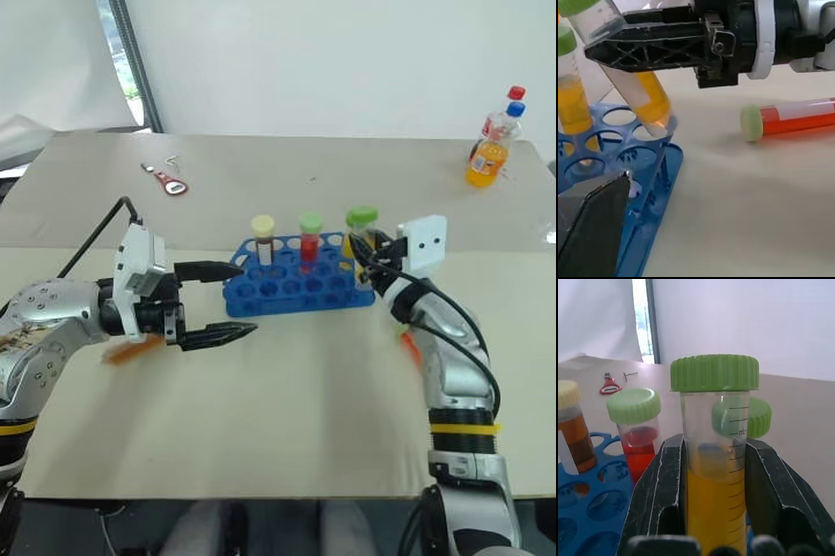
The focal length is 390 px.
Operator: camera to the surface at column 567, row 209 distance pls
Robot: about 7.6 centimeters
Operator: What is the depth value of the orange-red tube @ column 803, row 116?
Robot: about 35.5 centimeters
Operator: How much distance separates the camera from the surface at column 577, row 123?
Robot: about 30.2 centimeters
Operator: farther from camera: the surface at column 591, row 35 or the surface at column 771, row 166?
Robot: the surface at column 771, row 166
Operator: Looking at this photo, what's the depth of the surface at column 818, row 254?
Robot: about 25.6 centimeters
